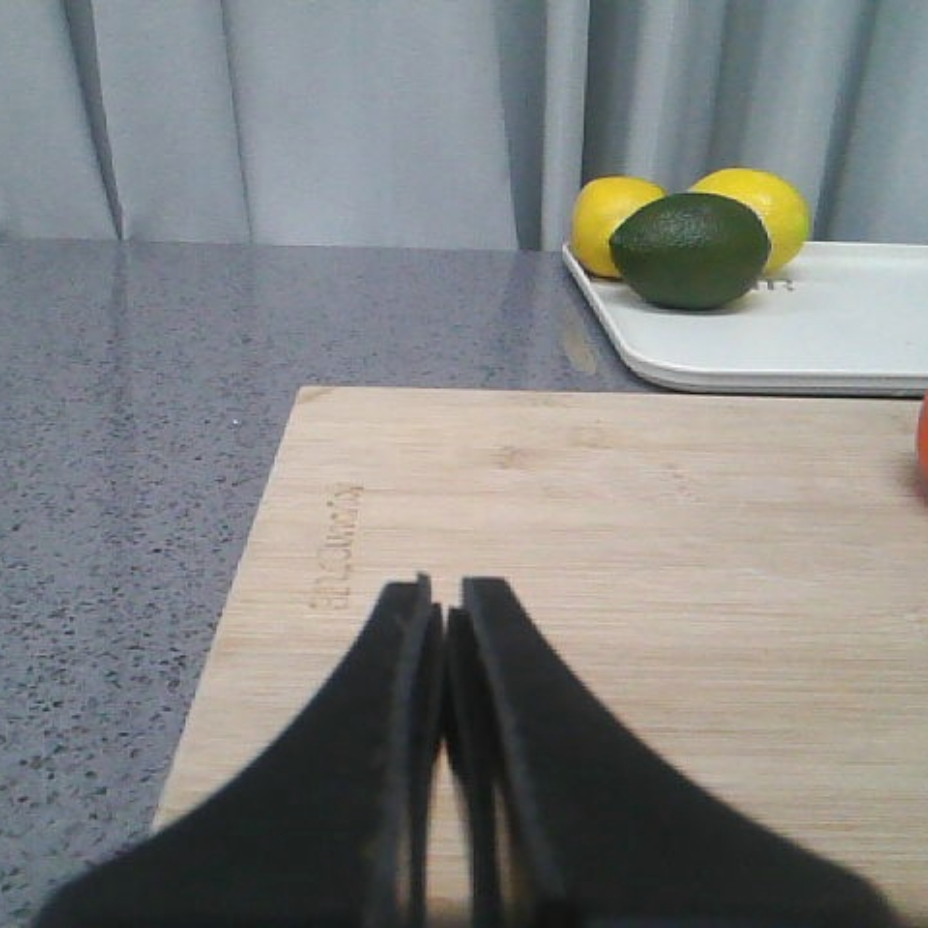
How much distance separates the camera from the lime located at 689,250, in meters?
0.514m
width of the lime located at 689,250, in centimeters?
7.7cm
